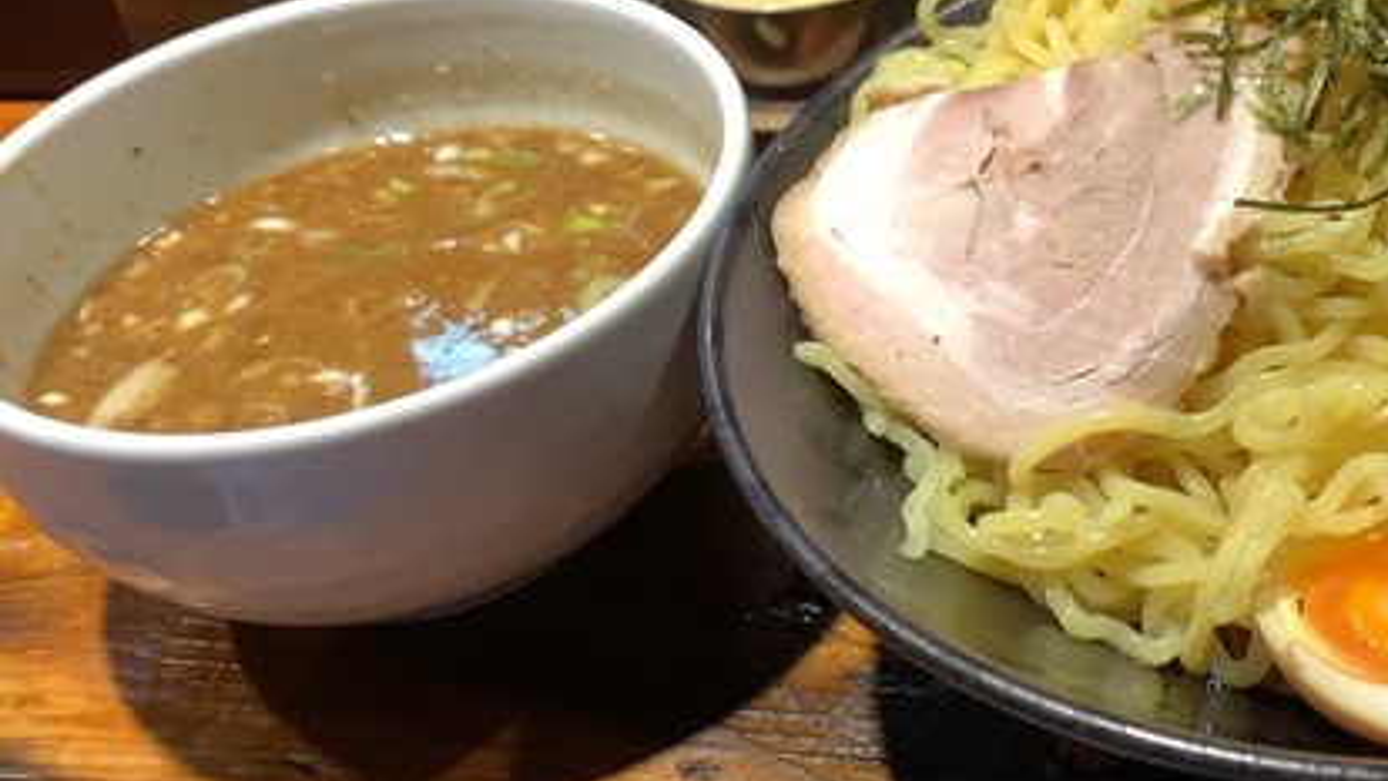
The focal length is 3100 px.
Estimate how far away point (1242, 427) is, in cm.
48.5
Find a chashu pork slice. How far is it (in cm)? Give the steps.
Position in the image: (1030, 243)
Endpoints: (802, 310), (1285, 169)
Apparent size = sqrt((1285 - 802)^2 + (310 - 169)^2) = 503 px
True size: about 8.2 cm
Distance = focal length * true size / apparent size = 3100 * 8.2 / 503 = 50.5 cm
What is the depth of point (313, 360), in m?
0.53
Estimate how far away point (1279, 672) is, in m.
0.47
